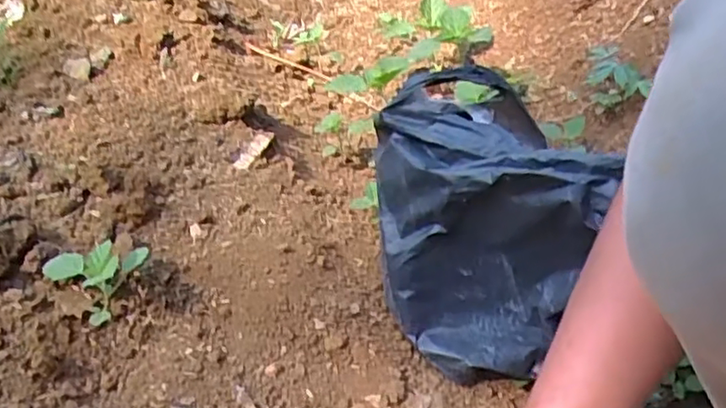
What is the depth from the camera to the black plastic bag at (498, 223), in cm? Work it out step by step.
Edge pixels: (470, 64), (470, 384)
Real size across the line of sight ≈ 27.0 cm
Apparent size = 384 - 64 = 320 px
Focal length ≈ 640 px
Depth = focal length * real size / apparent size = 640 * 27.0 / 320 = 54.0 cm
